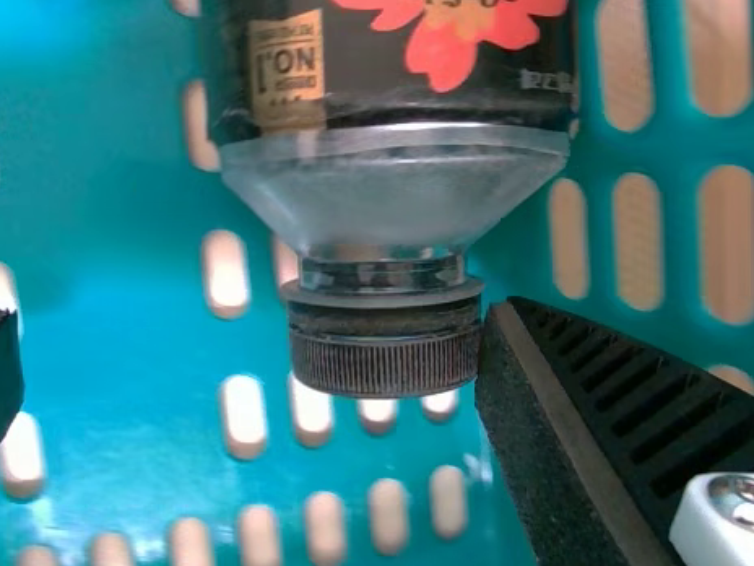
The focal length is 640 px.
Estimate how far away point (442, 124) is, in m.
0.094
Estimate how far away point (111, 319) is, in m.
0.156
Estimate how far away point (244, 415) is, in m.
0.164
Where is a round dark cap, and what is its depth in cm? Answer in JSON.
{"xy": [374, 352], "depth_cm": 11.0}
